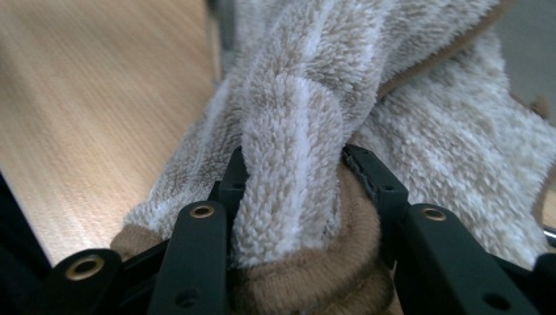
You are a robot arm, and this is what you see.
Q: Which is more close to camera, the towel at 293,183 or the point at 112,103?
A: towel at 293,183
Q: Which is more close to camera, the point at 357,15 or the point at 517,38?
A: point at 357,15
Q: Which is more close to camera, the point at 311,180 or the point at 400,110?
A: point at 311,180
